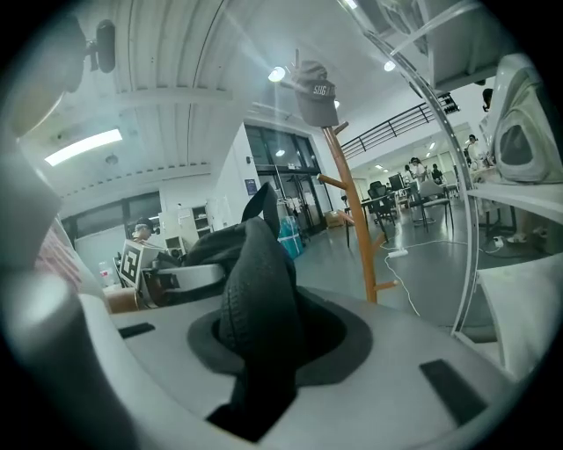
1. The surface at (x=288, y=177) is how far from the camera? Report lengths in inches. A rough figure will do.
Somewhere near 177 inches.
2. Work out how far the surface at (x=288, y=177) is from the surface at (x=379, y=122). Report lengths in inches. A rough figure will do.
They're about 178 inches apart.
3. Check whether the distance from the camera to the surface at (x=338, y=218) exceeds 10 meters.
No
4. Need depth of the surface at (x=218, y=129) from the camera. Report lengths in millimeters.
The surface at (x=218, y=129) sits about 1717 millimeters away.
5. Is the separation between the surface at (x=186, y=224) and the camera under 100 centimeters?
No
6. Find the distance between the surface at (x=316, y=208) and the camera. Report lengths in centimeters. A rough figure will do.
About 499 centimeters.
